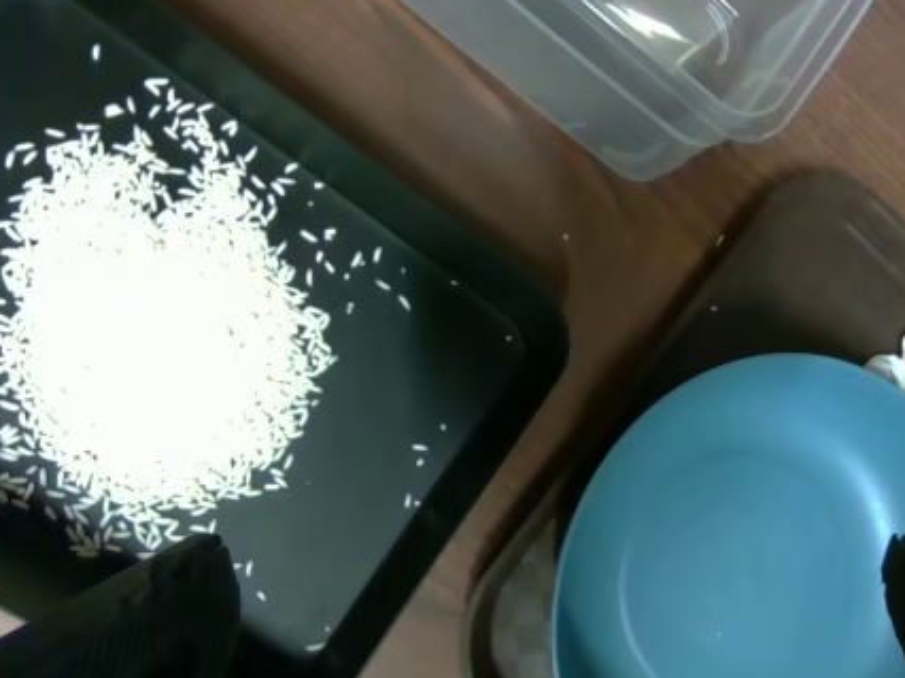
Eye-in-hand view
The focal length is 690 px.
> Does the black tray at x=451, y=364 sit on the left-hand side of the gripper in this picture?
yes
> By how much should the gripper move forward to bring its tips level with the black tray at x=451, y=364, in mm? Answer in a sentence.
The remaining forward travel before the fingers are even with the black tray at x=451, y=364 is 183 millimetres.
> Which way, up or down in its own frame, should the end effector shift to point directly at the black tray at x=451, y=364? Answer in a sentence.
In the gripper's own frame, the vertical direction toward the black tray at x=451, y=364 is down.
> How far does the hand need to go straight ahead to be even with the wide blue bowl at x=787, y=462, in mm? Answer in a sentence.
For the fingertips to be even with the wide blue bowl at x=787, y=462, the arm must advance 192 millimetres.
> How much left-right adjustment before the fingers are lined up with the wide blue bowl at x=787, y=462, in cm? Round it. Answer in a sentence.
Measured sideways from the fingers, the position of the wide blue bowl at x=787, y=462 is 11 centimetres to the right.
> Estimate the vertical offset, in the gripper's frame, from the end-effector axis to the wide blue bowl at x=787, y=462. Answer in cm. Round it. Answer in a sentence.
The up/down offset of the wide blue bowl at x=787, y=462 from the tool axis, in the end effector's frame, is 13 centimetres down.
